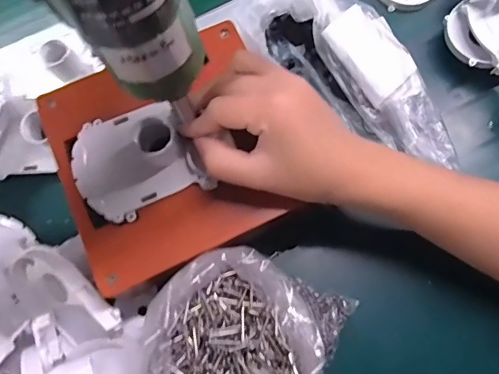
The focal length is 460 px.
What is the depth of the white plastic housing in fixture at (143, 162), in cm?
29.8
